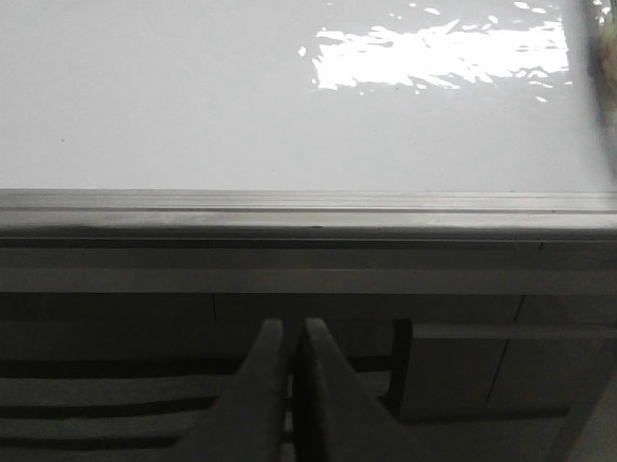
forward distance from fingertips along the tool axis to the glossy whiteboard near (182, 82)	16.2 cm
Cam-frame TCP up/down to face the glossy whiteboard near (182, 82)	Up
the glossy whiteboard near (182, 82) offset from gripper (L/R)	Left: 5.1 cm
